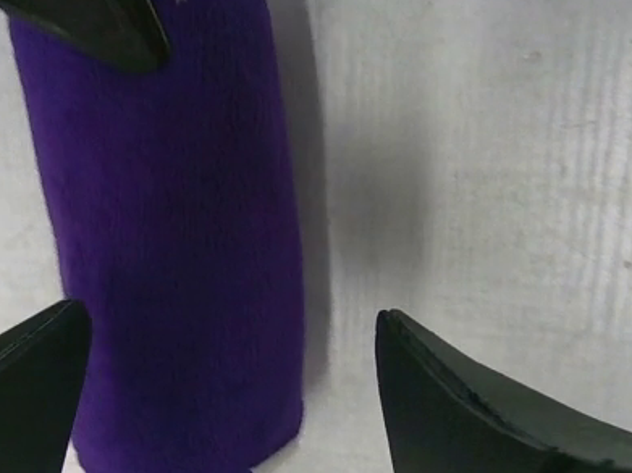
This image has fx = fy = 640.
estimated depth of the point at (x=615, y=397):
0.209 m
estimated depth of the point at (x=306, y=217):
0.215 m
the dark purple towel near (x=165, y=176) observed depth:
0.158 m
